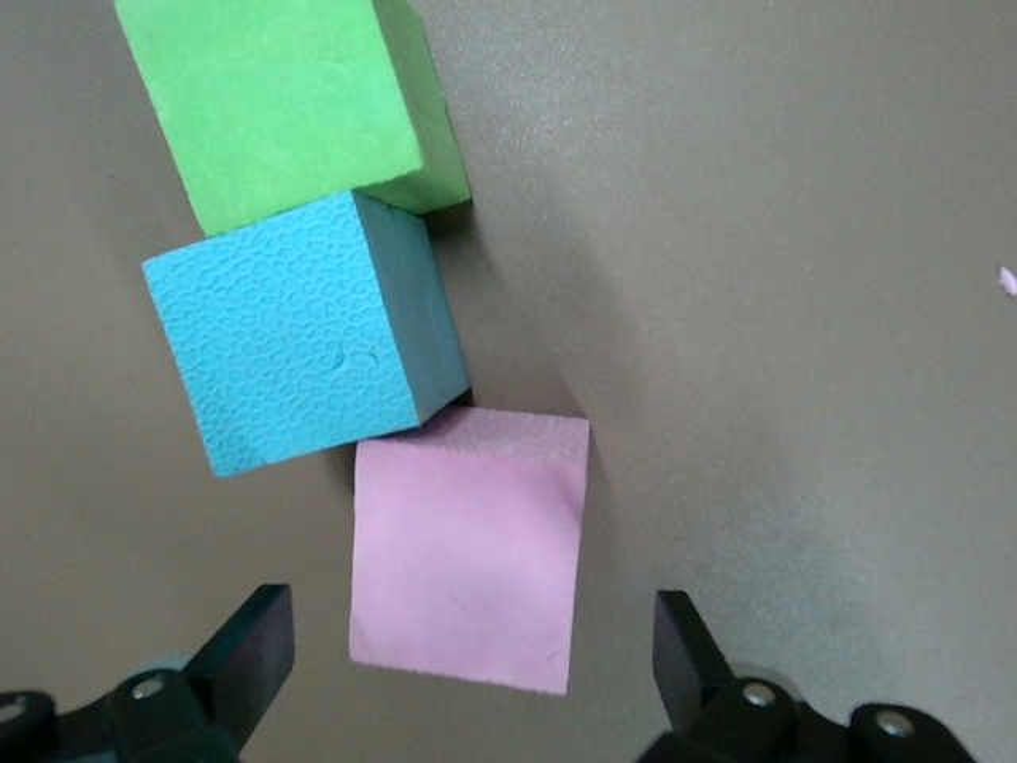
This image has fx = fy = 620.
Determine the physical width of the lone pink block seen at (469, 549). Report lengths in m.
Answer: 0.06 m
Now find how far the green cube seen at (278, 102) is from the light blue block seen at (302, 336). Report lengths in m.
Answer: 0.06 m
